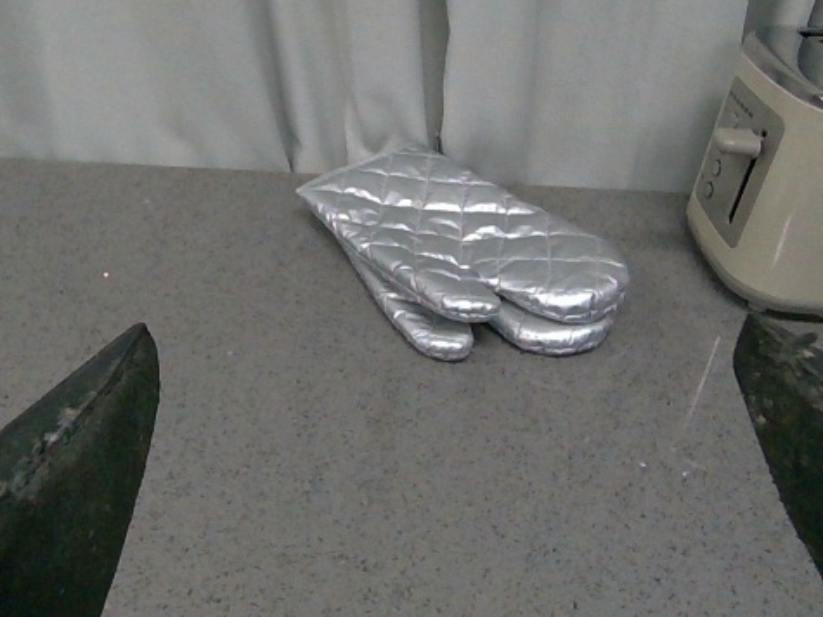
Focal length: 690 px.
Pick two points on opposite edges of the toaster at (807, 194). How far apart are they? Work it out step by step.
True span ~ 22.5 cm
Opposite edges: (807, 30), (807, 312)
Span in pixels = 312 - 30 = 282 px
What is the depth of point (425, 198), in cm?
61.4
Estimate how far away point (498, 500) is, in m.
0.395
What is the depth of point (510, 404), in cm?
45.9
